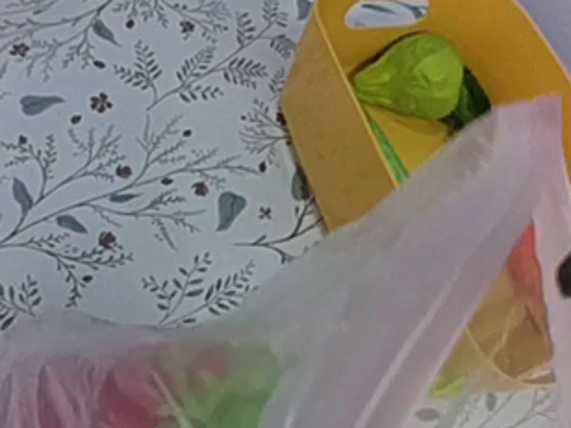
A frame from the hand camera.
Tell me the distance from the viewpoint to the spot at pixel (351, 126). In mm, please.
387

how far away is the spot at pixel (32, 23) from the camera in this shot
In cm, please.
46.2

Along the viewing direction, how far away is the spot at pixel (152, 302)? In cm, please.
39.9

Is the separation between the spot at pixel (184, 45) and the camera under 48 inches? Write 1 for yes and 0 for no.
1

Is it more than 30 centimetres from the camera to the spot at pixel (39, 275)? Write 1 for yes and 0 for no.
1

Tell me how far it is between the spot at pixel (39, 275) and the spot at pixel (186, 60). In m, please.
0.210

